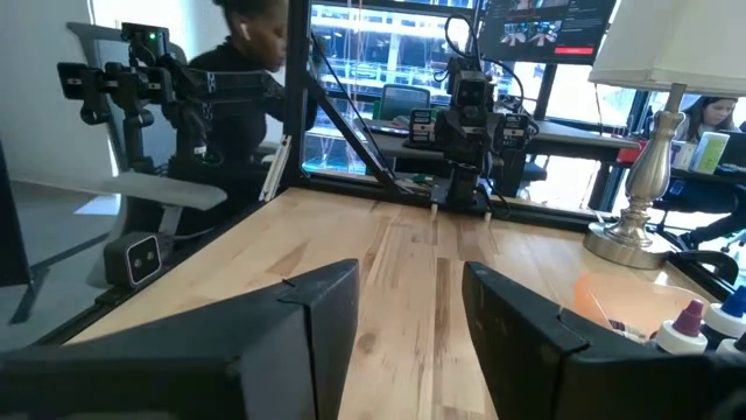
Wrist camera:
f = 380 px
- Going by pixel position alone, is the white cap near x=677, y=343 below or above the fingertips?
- Below
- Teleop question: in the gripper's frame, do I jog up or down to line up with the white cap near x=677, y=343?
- Down
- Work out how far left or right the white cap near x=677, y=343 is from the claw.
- Right 20.3 centimeters
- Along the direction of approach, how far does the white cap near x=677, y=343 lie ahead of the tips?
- Around 12.4 centimeters
